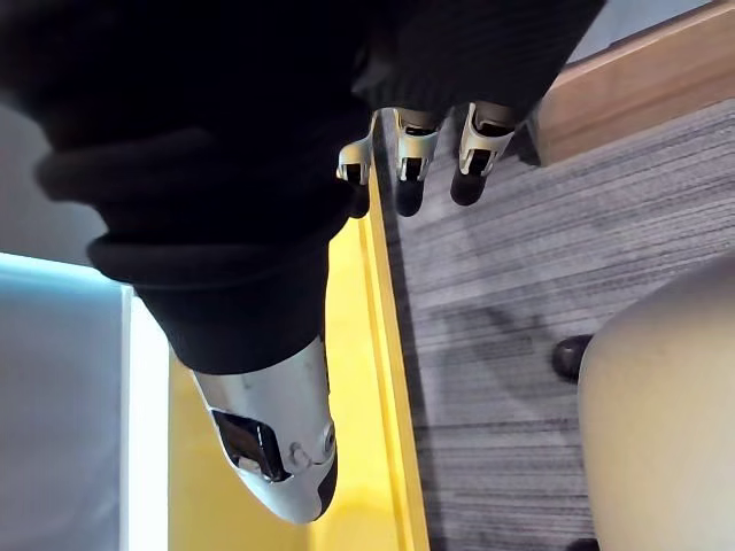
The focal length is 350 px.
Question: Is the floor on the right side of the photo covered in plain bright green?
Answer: No, the floor is grey with a streaked pattern rather than plain bright green.

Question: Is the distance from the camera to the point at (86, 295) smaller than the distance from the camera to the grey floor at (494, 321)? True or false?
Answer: False

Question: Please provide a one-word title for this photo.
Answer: Robotics

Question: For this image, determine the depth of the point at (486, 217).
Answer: Maybe 62.4 centimeters.

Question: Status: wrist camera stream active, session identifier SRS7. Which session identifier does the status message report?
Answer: The reported session identifier is SRS7.

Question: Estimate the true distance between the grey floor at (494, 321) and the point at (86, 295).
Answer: Roughly 94.9 centimeters.

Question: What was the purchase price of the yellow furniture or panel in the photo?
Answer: The photo does not show what the yellow item cost, so its price cannot be determined.

